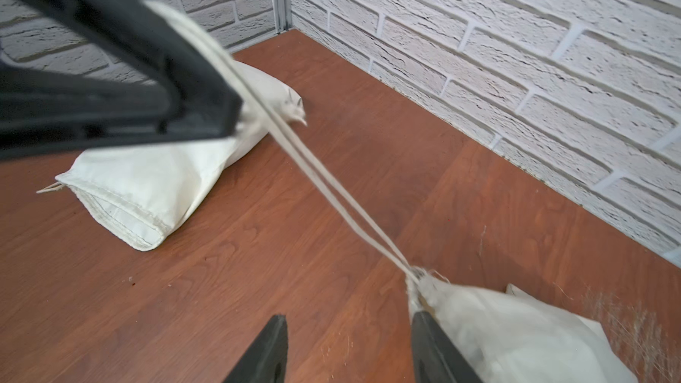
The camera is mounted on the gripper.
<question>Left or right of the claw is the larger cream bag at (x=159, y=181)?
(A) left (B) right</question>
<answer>A</answer>
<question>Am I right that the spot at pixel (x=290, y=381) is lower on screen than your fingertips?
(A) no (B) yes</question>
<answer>B</answer>
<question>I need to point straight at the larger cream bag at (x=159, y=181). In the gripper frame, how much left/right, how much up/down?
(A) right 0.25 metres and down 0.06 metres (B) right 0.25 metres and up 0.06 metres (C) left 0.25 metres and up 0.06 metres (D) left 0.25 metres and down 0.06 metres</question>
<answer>D</answer>
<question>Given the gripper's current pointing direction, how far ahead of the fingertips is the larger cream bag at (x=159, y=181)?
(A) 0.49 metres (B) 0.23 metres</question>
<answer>B</answer>
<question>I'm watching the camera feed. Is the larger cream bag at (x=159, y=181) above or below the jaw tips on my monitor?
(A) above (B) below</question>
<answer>A</answer>
